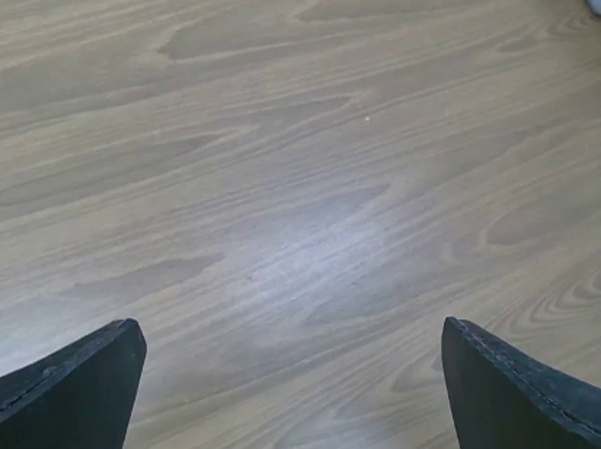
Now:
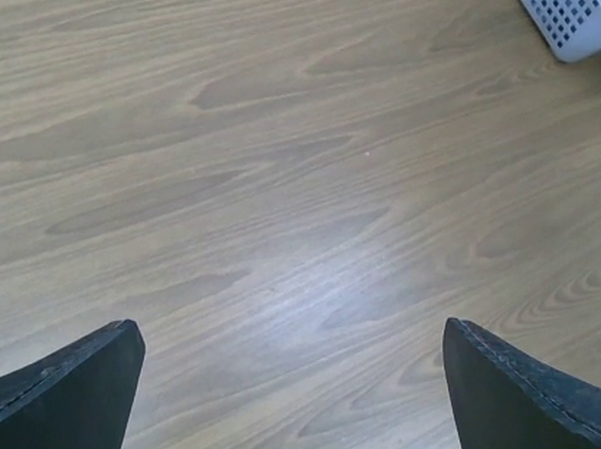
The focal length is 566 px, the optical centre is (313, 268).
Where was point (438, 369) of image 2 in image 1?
[437, 373]
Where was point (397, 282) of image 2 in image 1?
[395, 272]
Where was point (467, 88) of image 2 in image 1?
[488, 44]
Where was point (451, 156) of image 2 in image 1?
[465, 124]
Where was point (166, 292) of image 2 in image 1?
[123, 280]
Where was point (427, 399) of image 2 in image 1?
[423, 408]
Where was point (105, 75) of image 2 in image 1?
[56, 14]
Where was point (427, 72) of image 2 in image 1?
[442, 23]
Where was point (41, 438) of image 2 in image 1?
on the gripper
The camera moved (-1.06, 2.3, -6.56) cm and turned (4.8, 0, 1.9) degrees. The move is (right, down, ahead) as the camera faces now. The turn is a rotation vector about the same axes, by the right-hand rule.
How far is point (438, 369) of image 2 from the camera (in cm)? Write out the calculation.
Same point in image 1: (437, 373)
Lens distortion: small
With the camera's turn undone = (437, 373) rotated by (-4.8, 0, -1.9) degrees = (444, 419)
Shift in y = 419 - 369 = 50 px
Pixels from centre = 419 - 268 = 151 px
Depth = (focal length * move down - pixels from centre * move ahead) / shift = (566 * 2.3 - 151 * (-6.56)) / 50 = (1301.8 - (-990.56)) / 50 = 2292.36 / 50 = 45.8 cm
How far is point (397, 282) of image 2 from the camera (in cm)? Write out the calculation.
Same point in image 1: (395, 272)
Lens distortion: small
With the camera's turn undone = (395, 272) rotated by (-4.8, 0, -1.9) degrees = (396, 317)
Shift in y = 317 - 282 = 35 px
Pixels from centre = 317 - 268 = 49 px
Depth = (focal length * move down - pixels from centre * move ahead) / shift = (566 * 2.3 - 49 * (-6.56)) / 35 = (1301.8 - (-321.44)) / 35 = 1623.24 / 35 = 46.4 cm
